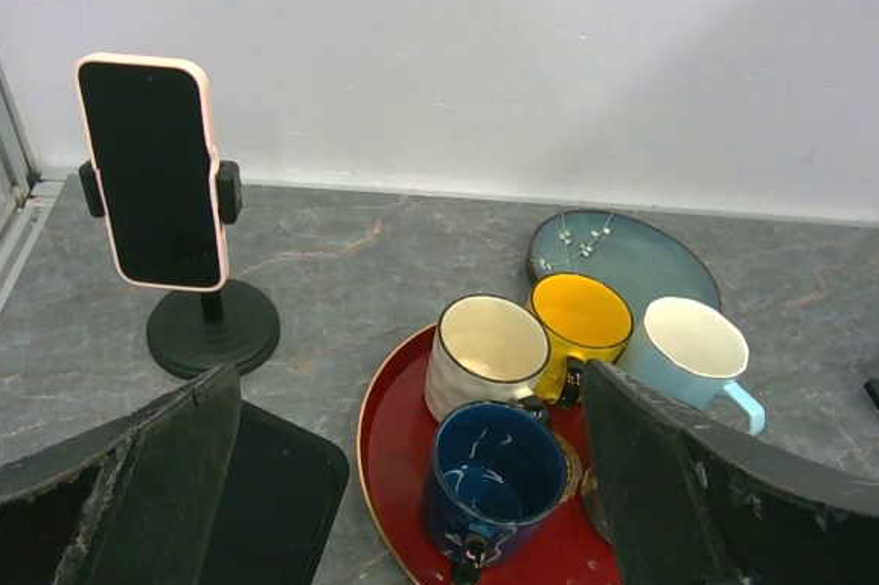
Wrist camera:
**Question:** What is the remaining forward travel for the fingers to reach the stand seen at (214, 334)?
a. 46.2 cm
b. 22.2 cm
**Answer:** b. 22.2 cm

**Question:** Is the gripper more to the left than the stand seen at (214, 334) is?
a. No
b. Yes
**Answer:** a. No

